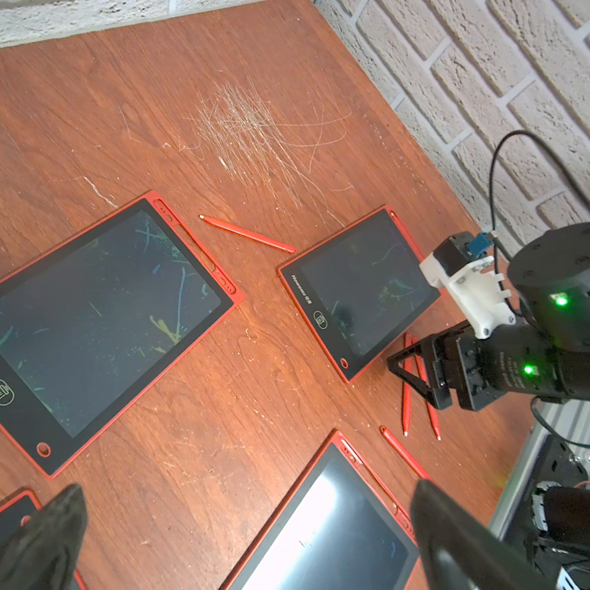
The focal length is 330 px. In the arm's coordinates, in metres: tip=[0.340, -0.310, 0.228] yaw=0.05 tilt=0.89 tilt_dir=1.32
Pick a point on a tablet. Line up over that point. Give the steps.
Tablet: at (57, 345)
Where the gripper would land: (169, 457)
Gap right in the picture ≈ -0.097 m
Gap up in the picture ≈ 0.082 m
Picture right, in the arm's axes = (cos(yaw), sin(yaw)) = (cos(0.05), sin(0.05)) = (0.999, 0.050)
Picture up, in the arm's axes = (-sin(yaw), cos(yaw)) = (-0.050, 0.999)
Move = gap right × picture right + gap up × picture up = -0.097 × (0.999, 0.050) + 0.082 × (-0.050, 0.999) = (-0.101, 0.077) m
New position = tip + move = (0.340, -0.310) + (-0.101, 0.077) = (0.239, -0.233) m
Length of the move = √((-0.101)² + 0.077²) = 0.127 m
Lined up before the move (within 0.02 m)? 0.127 ≥ 0.02, so no
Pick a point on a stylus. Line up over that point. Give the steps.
Stylus: at (215, 222)
Where the gripper would land: (169, 457)
Gap right in the picture ≈ 0.030 m
Gap up in the picture ≈ 0.219 m
Picture right, in the arm's axes = (cos(yaw), sin(yaw)) = (cos(0.05), sin(0.05)) = (0.999, 0.050)
Picture up, in the arm's axes = (-sin(yaw), cos(yaw)) = (-0.050, 0.999)
Move = gap right × picture right + gap up × picture up = 0.030 × (0.999, 0.050) + 0.219 × (-0.050, 0.999) = (0.019, 0.220) m
New position = tip + move = (0.340, -0.310) + (0.019, 0.220) = (0.359, -0.090) m
Length of the move = √(0.019² + 0.220²) = 0.221 m
Lined up before the move (within 0.02 m)? 0.221 ≥ 0.02, so no
